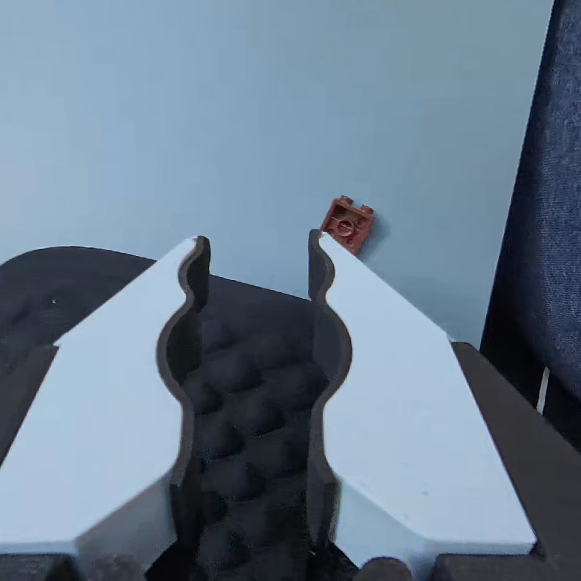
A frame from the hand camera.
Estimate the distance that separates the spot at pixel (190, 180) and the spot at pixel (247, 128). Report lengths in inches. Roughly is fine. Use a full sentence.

A string stretched from the spot at pixel (190, 180) to the spot at pixel (247, 128) would measure 1 inch.

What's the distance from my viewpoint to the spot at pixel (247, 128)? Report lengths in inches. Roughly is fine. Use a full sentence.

The estimated depth of the spot at pixel (247, 128) from the camera is 8 inches.

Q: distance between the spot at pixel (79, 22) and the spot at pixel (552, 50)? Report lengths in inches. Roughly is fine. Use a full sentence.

The distance of the spot at pixel (79, 22) from the spot at pixel (552, 50) is about 7 inches.

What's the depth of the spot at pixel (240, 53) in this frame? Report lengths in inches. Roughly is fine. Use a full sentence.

From where the picture was taken, the spot at pixel (240, 53) is about 8 inches away.

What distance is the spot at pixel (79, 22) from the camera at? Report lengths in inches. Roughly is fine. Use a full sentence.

From the viewpoint of this photo, the spot at pixel (79, 22) is 8 inches away.

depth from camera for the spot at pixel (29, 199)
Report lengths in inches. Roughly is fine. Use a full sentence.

The camera is separated from the spot at pixel (29, 199) by 8 inches.

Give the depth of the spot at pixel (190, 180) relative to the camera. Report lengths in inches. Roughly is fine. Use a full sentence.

The spot at pixel (190, 180) is at a depth of 8 inches.

